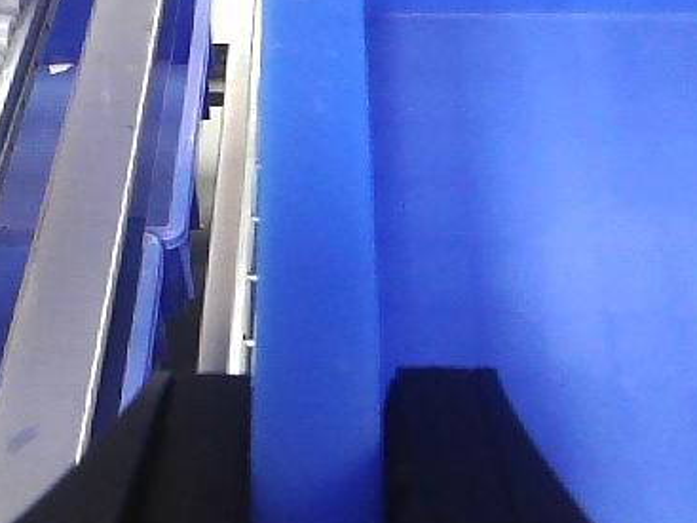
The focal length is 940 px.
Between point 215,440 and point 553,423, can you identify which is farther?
point 553,423

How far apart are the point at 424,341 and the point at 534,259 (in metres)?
0.042

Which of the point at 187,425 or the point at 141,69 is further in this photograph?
the point at 141,69

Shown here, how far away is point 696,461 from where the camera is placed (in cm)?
26.1

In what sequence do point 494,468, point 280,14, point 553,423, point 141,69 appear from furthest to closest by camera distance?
point 141,69
point 553,423
point 280,14
point 494,468

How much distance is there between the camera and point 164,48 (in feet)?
1.539

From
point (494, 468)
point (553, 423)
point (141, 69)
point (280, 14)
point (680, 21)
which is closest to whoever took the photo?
point (494, 468)

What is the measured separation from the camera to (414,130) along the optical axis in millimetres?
311

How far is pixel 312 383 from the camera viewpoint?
0.096 meters

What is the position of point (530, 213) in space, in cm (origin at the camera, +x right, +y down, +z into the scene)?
(5.7, -1.5, 29.2)

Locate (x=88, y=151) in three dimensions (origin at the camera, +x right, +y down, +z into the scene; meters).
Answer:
(-0.116, -0.049, 0.411)

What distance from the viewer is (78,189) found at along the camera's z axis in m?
0.399

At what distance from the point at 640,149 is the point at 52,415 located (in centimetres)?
22.3

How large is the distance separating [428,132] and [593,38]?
66mm

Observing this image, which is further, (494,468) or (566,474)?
(566,474)

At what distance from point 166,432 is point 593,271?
0.208 m

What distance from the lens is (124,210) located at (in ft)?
1.317

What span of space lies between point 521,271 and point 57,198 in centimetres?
21.0

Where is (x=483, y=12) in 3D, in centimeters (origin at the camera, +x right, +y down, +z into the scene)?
(4.7, -8.6, 31.6)

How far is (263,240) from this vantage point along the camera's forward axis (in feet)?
0.359

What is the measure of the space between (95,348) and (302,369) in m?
0.282

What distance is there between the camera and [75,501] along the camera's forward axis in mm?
85

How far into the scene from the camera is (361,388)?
0.318 ft
